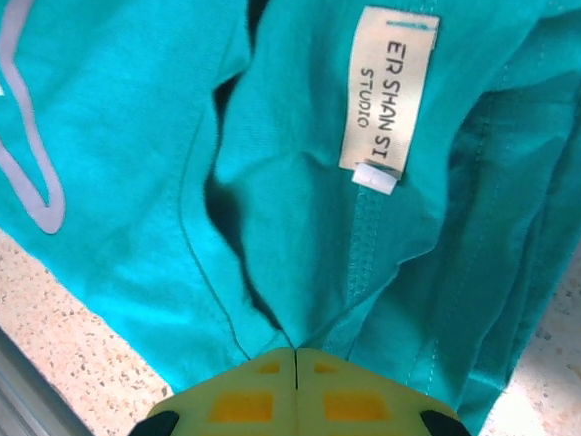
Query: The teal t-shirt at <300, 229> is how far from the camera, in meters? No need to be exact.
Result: 0.11 meters
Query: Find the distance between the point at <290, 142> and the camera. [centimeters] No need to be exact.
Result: 10 centimeters
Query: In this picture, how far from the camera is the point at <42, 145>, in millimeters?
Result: 157 millimeters
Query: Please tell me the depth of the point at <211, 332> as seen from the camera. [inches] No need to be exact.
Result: 5 inches
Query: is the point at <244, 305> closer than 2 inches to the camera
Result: No
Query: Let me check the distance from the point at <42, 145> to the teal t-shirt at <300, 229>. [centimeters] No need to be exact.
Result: 12 centimeters
